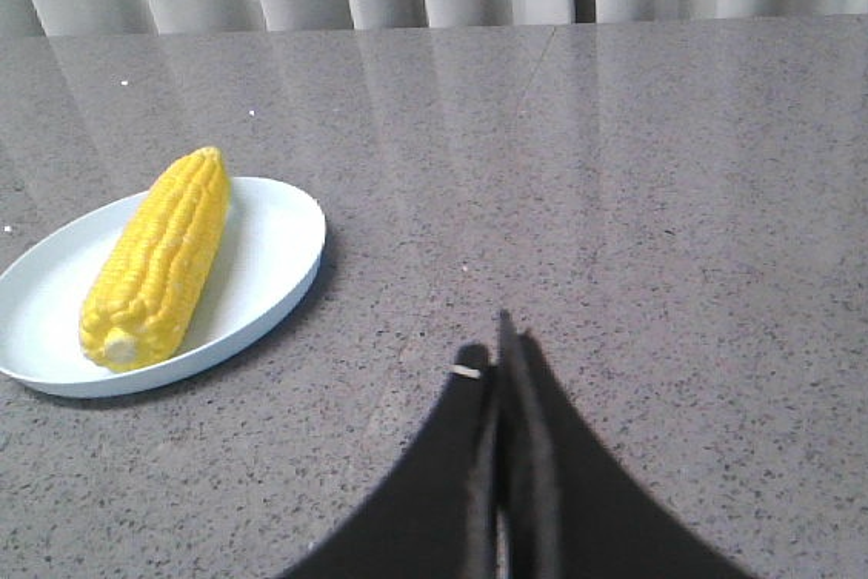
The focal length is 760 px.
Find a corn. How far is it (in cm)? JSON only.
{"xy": [139, 308], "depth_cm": 35.8}
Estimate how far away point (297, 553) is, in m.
0.28
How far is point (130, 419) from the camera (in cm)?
35.2
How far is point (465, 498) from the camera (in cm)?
7.3
